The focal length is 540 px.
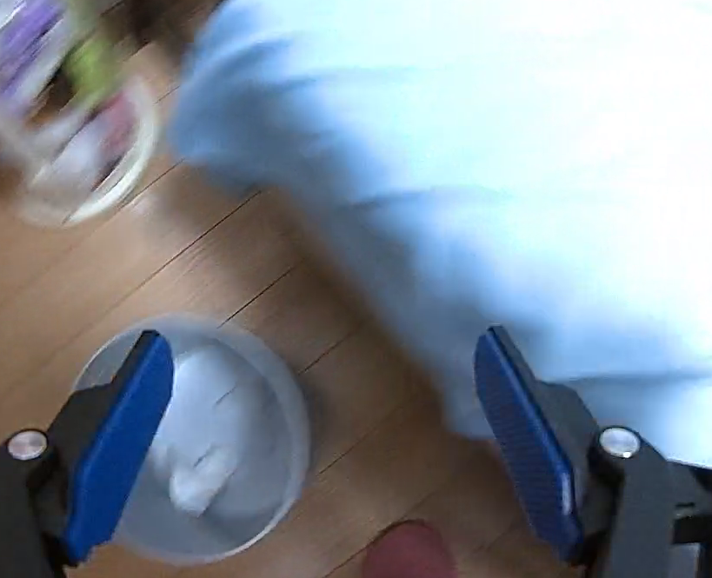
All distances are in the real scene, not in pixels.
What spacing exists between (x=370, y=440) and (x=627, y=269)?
51.7 cm

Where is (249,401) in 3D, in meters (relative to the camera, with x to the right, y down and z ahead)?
(-0.136, 0.151, 0.680)

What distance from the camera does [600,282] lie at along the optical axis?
257mm

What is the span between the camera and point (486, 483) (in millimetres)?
703

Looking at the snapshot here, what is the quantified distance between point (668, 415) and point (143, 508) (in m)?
0.515

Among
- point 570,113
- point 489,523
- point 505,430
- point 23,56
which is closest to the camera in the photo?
point 505,430

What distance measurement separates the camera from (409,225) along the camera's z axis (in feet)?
0.936

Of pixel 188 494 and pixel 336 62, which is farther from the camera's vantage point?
pixel 188 494

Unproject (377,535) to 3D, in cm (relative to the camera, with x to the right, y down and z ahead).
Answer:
(3.4, 34.5, 68.5)

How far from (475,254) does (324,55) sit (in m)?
0.142

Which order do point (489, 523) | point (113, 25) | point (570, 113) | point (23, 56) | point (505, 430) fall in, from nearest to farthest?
1. point (505, 430)
2. point (570, 113)
3. point (23, 56)
4. point (489, 523)
5. point (113, 25)

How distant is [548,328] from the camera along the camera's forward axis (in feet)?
0.851

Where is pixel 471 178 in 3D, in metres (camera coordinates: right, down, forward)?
(0.061, -0.056, 0.270)

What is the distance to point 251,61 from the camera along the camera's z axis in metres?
0.309

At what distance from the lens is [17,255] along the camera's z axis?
741 mm

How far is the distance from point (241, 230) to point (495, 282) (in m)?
0.559

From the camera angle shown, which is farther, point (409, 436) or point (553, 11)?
point (409, 436)

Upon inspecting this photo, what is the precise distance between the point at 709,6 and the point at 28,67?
66.2cm

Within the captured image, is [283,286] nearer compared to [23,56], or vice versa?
[23,56]

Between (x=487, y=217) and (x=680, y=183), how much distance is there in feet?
0.412

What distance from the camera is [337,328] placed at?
0.742 meters

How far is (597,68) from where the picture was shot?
0.926ft

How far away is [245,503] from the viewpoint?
2.123ft
